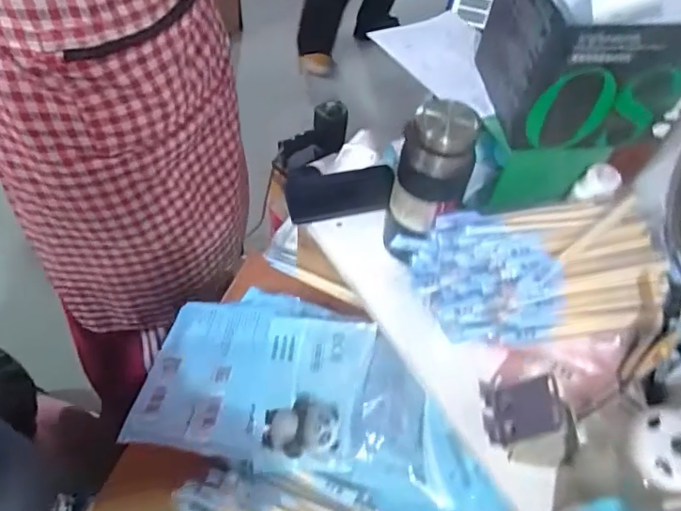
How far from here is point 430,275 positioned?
1.941 ft

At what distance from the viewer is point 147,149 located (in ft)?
2.186

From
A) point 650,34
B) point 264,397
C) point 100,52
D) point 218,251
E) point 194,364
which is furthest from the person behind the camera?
point 218,251

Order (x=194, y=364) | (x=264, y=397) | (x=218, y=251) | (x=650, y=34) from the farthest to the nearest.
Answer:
(x=218, y=251) > (x=194, y=364) > (x=264, y=397) > (x=650, y=34)

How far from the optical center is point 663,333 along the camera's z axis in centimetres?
52.7

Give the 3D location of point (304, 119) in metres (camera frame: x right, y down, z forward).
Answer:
(-0.134, -0.503, 1.954)

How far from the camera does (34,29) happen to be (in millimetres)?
508

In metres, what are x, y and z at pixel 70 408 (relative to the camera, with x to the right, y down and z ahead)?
(-0.555, 0.314, 1.062)

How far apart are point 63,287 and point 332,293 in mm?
429

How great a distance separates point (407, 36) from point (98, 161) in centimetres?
44.5

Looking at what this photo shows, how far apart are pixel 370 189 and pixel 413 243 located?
0.151 meters

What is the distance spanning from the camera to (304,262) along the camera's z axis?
0.805 meters

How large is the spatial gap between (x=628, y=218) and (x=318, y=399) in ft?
1.366

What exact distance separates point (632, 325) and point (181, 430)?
1.752 feet

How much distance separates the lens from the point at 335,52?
1.969 metres

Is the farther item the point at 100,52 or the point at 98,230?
the point at 98,230

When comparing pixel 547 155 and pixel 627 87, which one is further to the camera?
pixel 547 155

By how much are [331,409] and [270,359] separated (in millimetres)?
104

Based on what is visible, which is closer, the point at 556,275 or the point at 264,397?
the point at 556,275

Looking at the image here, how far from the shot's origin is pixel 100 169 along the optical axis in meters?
0.636

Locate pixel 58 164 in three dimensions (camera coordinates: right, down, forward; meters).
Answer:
(-0.333, -0.107, 0.609)

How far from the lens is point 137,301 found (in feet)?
2.798

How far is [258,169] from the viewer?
6.731ft
